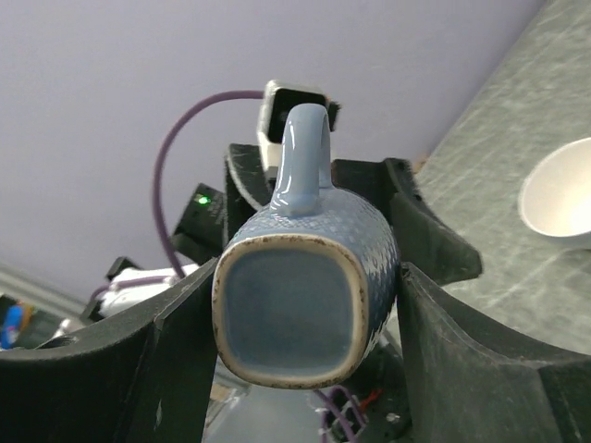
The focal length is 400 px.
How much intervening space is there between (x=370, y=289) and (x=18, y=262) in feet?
2.517

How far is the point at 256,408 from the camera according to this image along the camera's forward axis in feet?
2.497

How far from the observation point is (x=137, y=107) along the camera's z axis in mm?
665

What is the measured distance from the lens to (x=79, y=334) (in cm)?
8.6

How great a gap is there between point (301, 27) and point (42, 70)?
405mm

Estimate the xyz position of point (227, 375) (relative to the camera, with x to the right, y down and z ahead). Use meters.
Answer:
(-0.131, 0.301, 0.799)

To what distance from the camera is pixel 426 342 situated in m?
0.095

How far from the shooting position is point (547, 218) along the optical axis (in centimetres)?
40.0

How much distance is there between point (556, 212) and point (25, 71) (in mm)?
743

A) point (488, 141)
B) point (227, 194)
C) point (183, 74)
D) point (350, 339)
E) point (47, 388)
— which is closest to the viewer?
point (47, 388)

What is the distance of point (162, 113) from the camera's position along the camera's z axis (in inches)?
26.54

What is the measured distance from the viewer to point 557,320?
1.243 ft

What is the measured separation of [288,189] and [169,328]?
0.052m

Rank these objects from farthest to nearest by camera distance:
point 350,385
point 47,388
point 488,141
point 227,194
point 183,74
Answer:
point 183,74 → point 488,141 → point 350,385 → point 227,194 → point 47,388

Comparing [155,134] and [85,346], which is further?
[155,134]

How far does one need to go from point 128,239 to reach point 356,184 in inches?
21.87

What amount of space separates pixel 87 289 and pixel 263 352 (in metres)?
0.728

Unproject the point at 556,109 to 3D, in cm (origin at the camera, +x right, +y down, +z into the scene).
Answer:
(36.5, -15.7, 53.0)

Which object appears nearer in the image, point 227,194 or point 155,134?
point 227,194

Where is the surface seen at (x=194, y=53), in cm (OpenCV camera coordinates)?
(-16.1, -27.1, 65.5)

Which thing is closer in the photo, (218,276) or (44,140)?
(218,276)

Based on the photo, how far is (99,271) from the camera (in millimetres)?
734

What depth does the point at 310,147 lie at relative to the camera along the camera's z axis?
0.132 meters
